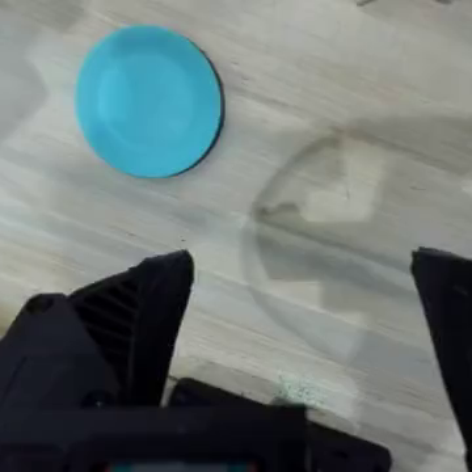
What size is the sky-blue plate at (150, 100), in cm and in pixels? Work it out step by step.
True size ≈ 11.3 cm
Edge pixels: (149, 26), (149, 176)
Apparent size = 176 - 26 = 150 px
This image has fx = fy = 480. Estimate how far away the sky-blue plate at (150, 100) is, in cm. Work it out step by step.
Depth = focal length · true size / apparent size = 480 · 11.3 / 150 = 36.2 cm
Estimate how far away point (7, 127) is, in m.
0.39
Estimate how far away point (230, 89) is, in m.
0.37
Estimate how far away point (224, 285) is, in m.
0.40
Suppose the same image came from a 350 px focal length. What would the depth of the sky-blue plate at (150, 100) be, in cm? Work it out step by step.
Depth = focal length · true size / apparent size = 350 · 11.3 / 150 = 26.4 cm
